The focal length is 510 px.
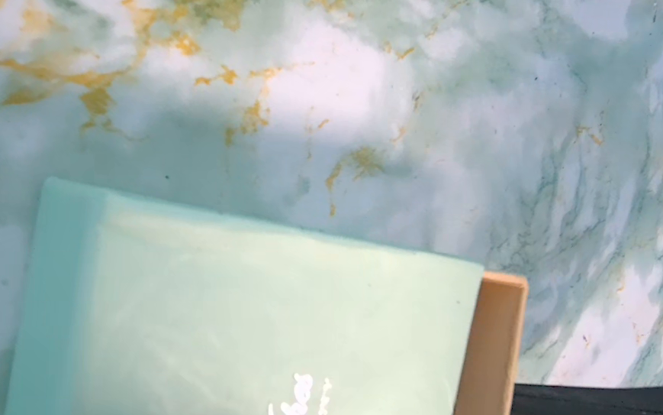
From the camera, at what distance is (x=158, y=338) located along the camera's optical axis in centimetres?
7.4

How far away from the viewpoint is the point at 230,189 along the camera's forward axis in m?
0.120

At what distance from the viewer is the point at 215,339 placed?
0.081 meters

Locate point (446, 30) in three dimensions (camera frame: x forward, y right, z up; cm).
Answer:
(16.8, 3.4, 5.0)

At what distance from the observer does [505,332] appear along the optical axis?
144 mm

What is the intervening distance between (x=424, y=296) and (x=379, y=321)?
0.014 meters

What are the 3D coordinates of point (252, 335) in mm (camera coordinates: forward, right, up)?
(86, -14, -21)

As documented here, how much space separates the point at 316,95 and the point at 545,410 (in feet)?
0.330

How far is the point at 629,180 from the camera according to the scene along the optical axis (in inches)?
10.77

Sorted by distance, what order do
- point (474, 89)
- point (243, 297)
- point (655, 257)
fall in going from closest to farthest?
point (243, 297)
point (474, 89)
point (655, 257)

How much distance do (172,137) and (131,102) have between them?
1.1 cm

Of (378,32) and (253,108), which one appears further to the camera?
(378,32)

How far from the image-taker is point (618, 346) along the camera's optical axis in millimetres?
282

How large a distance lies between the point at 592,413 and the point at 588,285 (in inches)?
4.87

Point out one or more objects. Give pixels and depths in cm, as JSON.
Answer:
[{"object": "mint sleeve", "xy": [206, 367], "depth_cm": 8.0}]

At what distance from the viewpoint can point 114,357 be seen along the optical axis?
0.231 ft

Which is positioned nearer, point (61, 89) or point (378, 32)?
point (61, 89)

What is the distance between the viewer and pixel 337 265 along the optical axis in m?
0.097
